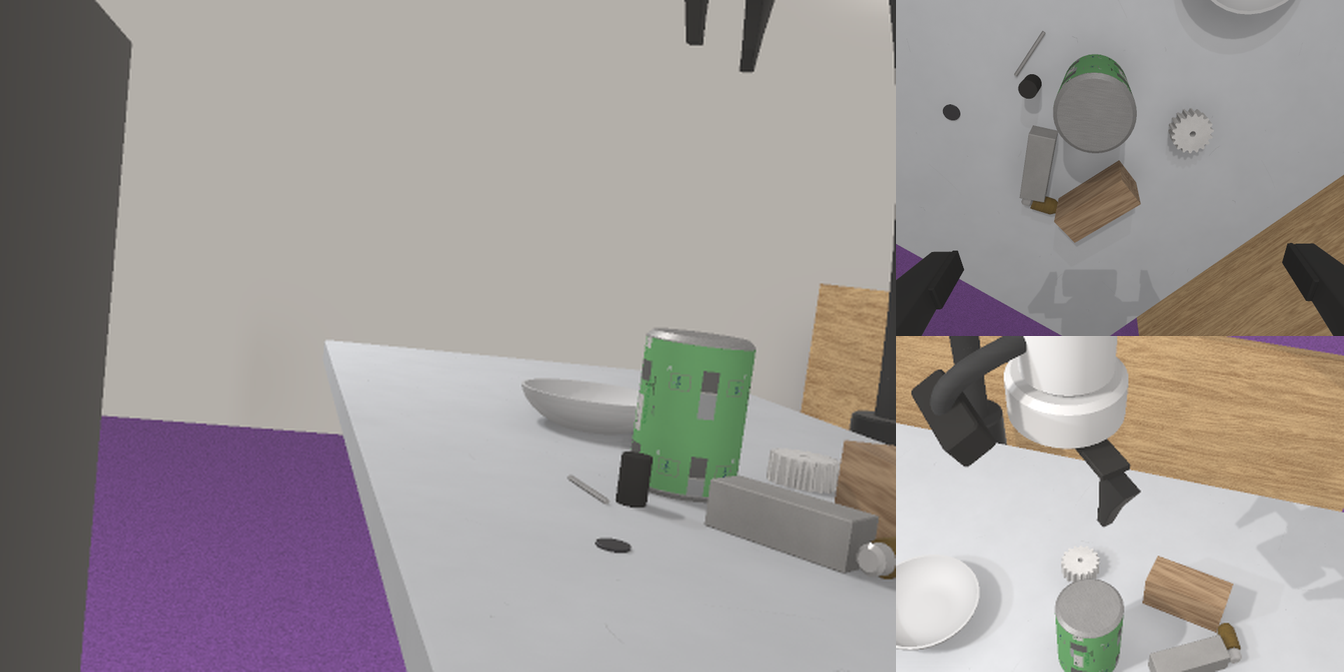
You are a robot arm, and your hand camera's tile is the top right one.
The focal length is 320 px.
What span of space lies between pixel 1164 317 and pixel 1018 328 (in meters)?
1.532

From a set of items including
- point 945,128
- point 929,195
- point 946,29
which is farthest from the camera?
point 929,195

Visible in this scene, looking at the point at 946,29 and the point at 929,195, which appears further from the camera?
the point at 929,195

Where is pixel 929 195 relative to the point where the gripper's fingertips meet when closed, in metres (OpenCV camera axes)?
(-0.257, 0.008, 0.327)

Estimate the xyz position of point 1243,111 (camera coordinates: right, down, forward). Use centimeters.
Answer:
(15.5, -7.1, 40.4)

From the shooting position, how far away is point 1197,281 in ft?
2.478

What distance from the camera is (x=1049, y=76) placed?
0.369 m

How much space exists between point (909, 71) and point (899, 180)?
0.488ft

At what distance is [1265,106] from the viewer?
402 millimetres

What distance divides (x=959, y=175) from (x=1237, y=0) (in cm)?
38.8

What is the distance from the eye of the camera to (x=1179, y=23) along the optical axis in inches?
13.85

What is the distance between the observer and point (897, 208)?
438mm

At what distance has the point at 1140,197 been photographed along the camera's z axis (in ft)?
1.491

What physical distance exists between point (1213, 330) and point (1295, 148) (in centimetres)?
41.5

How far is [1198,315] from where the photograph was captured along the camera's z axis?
69.4cm

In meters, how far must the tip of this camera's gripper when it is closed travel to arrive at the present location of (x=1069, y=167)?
0.329

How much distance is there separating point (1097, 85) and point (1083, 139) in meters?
0.051

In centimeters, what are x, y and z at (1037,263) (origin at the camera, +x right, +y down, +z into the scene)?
(-12.9, 14.8, 49.9)

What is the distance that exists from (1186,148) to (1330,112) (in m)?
0.193

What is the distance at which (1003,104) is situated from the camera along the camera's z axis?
38.1 centimetres

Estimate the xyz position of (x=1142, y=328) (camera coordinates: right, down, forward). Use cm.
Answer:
(5.4, 39.2, 78.7)

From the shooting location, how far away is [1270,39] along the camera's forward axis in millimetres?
366

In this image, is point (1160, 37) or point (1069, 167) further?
point (1069, 167)

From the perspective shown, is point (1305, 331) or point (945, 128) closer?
point (945, 128)

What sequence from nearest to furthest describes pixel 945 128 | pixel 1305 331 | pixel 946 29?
pixel 946 29 < pixel 945 128 < pixel 1305 331

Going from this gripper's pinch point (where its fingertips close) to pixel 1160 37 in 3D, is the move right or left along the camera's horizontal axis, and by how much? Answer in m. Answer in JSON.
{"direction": "right", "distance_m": 0.045}

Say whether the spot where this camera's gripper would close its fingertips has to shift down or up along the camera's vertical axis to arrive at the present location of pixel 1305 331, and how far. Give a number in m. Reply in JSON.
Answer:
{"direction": "down", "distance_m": 0.239}
